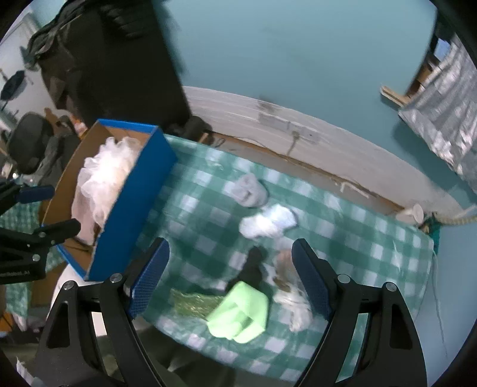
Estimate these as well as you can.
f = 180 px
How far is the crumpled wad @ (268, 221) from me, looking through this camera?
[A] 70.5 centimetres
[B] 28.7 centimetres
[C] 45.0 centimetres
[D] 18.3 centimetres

B

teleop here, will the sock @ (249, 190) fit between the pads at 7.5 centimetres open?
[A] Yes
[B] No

A

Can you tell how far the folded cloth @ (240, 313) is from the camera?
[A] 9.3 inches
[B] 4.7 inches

A

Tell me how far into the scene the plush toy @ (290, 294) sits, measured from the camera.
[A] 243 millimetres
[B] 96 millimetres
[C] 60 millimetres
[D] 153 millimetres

A

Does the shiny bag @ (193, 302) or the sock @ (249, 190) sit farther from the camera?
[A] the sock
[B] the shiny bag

A

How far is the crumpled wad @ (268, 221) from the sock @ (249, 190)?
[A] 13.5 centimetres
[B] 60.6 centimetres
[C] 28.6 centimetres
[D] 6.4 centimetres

D

